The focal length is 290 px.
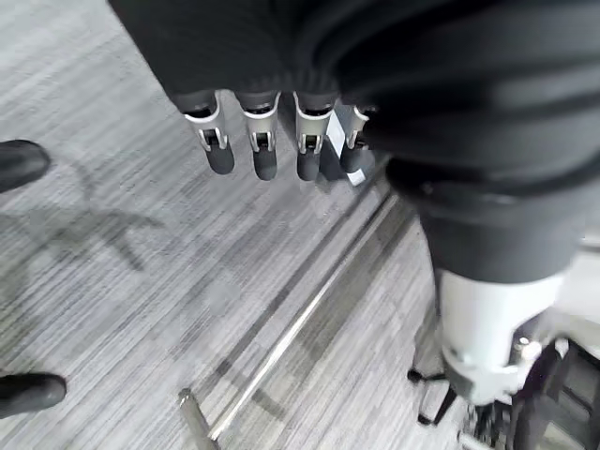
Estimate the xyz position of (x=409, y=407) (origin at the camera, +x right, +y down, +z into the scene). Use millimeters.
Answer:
(462, 737, 1314)

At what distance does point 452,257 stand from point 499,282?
1.0 centimetres

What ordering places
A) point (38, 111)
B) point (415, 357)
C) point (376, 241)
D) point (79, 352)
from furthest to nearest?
1. point (415, 357)
2. point (376, 241)
3. point (79, 352)
4. point (38, 111)

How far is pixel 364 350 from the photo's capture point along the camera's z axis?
3.462ft

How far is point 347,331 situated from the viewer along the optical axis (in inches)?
38.50

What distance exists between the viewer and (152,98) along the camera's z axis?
21.63 inches

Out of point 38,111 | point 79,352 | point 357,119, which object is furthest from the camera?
point 79,352

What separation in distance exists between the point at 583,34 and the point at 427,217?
0.038m

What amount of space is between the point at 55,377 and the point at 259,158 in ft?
1.995

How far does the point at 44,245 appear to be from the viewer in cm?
48.7

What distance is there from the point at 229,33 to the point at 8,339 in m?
0.656

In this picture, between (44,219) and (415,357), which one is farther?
(415,357)

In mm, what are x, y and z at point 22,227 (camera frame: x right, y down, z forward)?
(-453, -24, 467)

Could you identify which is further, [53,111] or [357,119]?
[53,111]

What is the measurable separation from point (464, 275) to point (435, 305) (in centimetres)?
139.8

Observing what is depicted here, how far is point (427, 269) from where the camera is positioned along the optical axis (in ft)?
4.045

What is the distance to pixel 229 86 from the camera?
0.278ft

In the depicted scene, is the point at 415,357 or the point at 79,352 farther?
the point at 415,357

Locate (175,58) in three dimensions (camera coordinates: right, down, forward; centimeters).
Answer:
(-3.2, -4.5, 7.2)

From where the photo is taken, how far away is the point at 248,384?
58.3 centimetres

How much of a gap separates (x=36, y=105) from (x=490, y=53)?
2.109ft

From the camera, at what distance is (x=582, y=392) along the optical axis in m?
0.982

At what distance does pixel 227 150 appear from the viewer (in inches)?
6.23
